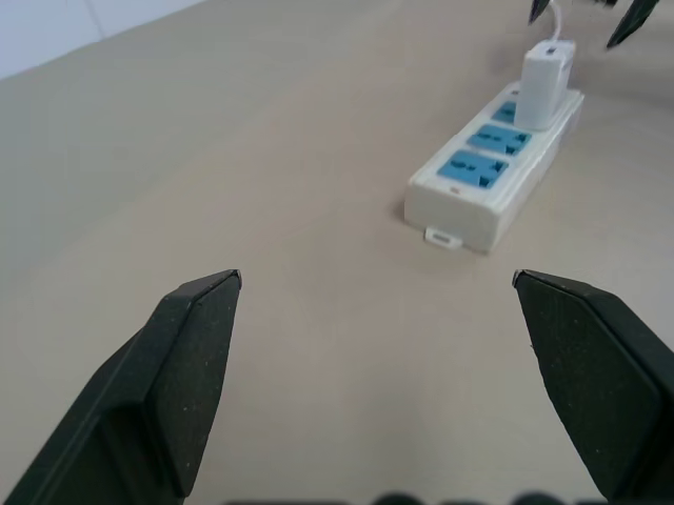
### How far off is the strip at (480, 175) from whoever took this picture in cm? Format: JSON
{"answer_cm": 25.0}

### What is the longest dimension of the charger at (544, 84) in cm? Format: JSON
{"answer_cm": 6.2}

